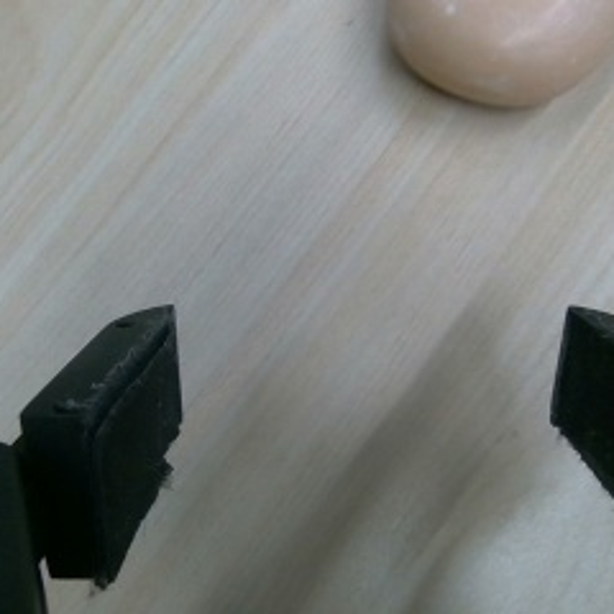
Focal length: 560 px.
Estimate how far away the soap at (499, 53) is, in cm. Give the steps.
True size ≈ 4.8 cm
Edge pixels: (397, 53), (610, 53)
Size in the image = 610 − 397 = 213 px
Distance from the camera = focal length × true size ÷ size in the image = 560 × 4.8 ÷ 213 = 12.6 cm
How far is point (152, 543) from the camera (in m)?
0.123
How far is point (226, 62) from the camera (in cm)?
14.3
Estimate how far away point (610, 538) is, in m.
0.120
